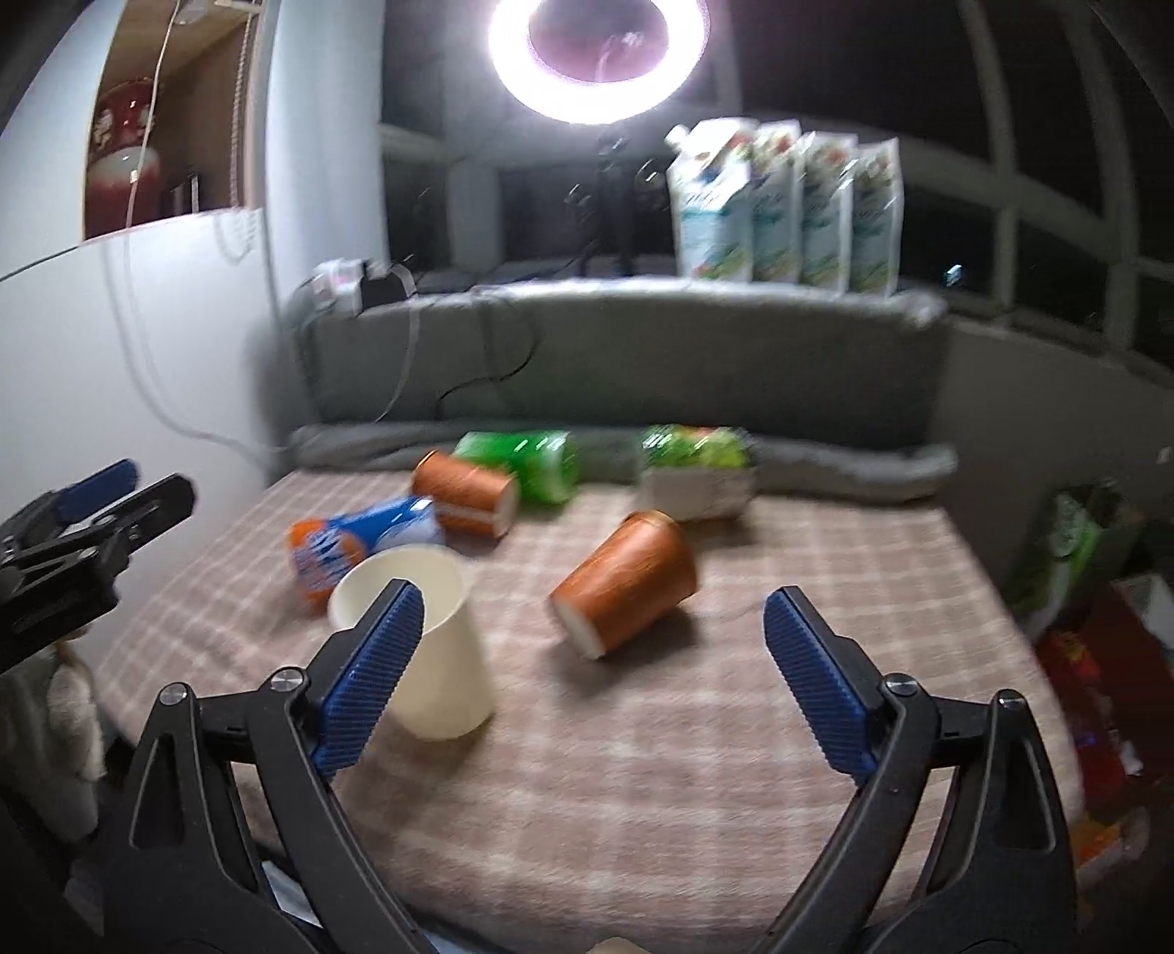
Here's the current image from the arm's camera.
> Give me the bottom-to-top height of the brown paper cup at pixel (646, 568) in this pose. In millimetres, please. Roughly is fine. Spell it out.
sixty-four millimetres
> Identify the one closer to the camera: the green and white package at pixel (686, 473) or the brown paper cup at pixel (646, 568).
the brown paper cup
